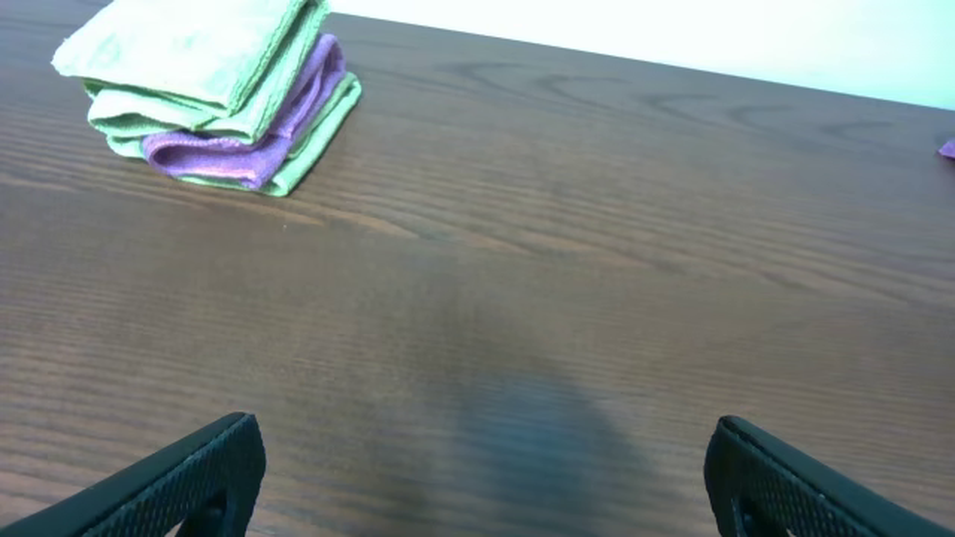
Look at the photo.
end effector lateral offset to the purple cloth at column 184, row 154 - 18.5 cm left
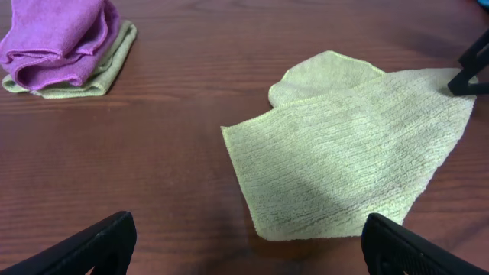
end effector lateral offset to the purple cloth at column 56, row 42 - 19.9 cm left
